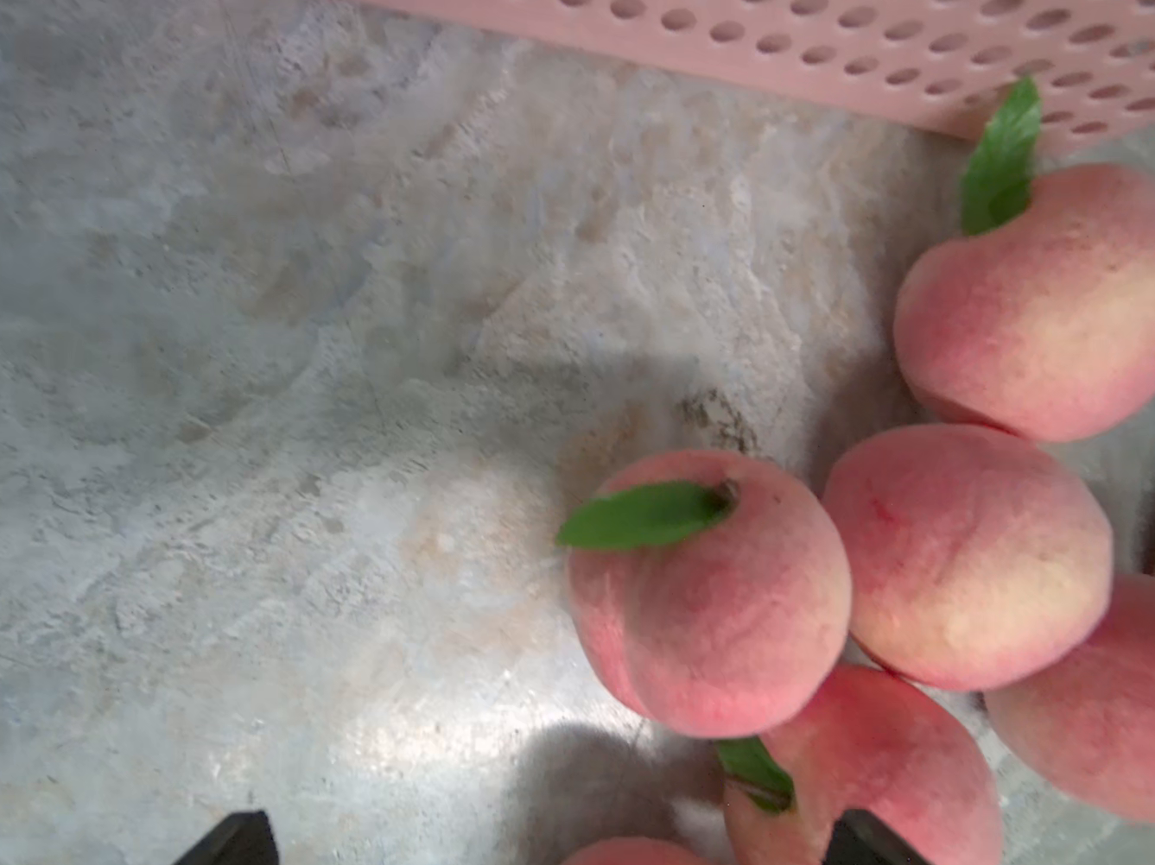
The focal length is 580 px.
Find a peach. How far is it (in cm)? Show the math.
Position in the image: (1052, 312)
Opposite edges: (1001, 226), (1128, 415)
Apparent span = √((1128 − 1001)² + (415 − 226)²) = 228 px
Physical span ≈ 6.2 cm
Distance from the camera = focal length × physical span / apparent span = 580 × 6.2 / 228 = 15.8 cm
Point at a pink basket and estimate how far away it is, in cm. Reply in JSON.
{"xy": [903, 50], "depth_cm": 16.2}
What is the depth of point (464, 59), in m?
0.168
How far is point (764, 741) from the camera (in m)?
0.186
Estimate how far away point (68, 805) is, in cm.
17.2
